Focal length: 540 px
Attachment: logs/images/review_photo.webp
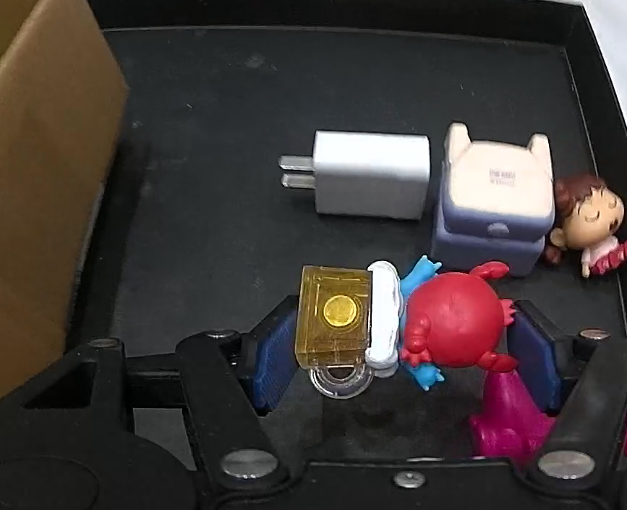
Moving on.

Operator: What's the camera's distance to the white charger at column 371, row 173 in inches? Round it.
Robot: 8 in.
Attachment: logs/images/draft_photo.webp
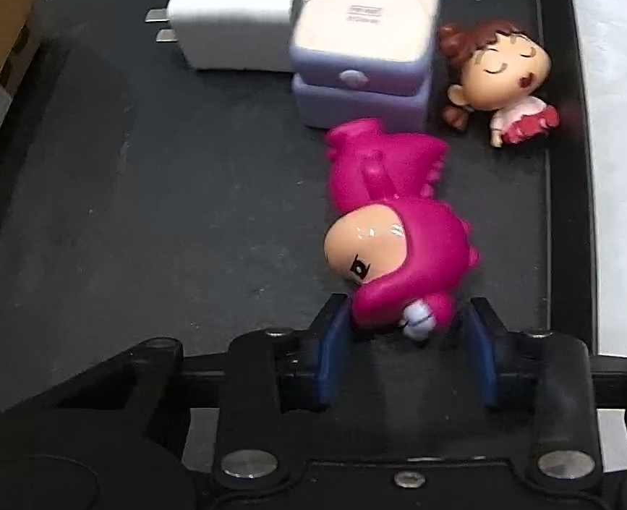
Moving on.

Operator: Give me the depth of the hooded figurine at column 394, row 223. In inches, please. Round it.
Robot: 5 in.
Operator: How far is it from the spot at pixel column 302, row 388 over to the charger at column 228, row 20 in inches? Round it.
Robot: 5 in.
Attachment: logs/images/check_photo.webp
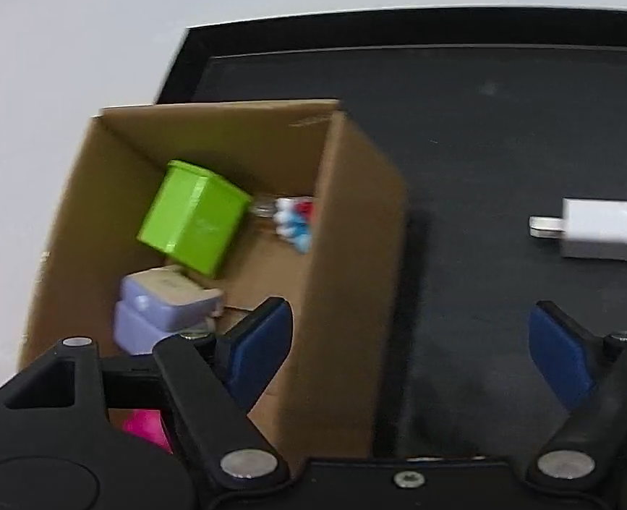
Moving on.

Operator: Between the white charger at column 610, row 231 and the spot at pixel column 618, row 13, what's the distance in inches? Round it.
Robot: 5 in.
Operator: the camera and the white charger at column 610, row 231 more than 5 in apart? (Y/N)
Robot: Y.
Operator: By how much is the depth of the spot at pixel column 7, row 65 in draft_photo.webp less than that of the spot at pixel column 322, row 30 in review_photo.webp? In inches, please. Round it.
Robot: 4 in.
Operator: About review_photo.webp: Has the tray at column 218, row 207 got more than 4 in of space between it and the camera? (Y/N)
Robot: Y.
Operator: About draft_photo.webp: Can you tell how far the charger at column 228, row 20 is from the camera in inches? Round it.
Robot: 7 in.
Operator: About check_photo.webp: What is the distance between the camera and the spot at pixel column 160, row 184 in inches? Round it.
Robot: 13 in.
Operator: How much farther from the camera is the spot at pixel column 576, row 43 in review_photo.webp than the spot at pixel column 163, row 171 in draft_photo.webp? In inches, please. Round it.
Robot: 3 in.
